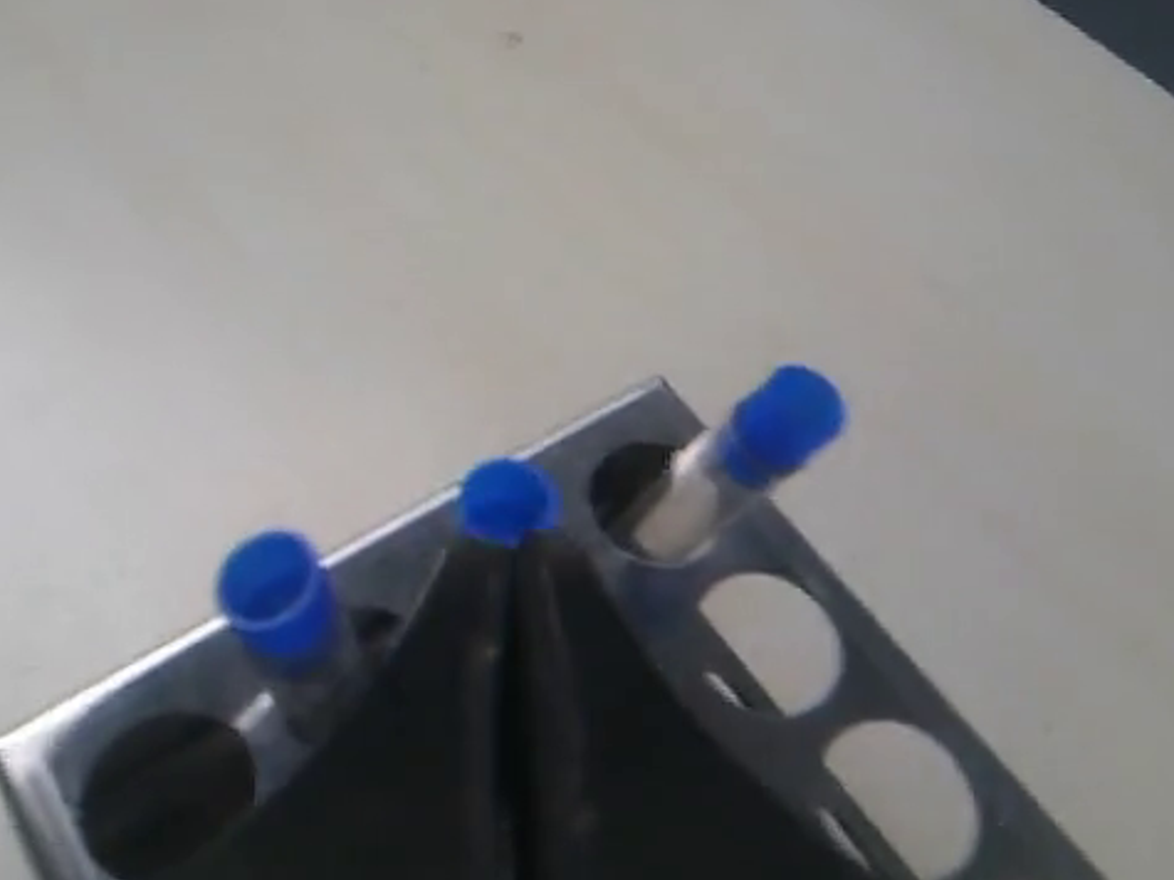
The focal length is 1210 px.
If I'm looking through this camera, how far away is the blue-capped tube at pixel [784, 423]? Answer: In this image, the depth of the blue-capped tube at pixel [784, 423] is roughly 162 mm.
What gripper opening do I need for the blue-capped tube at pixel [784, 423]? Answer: Edge to edge, the blue-capped tube at pixel [784, 423] spans 11 mm.
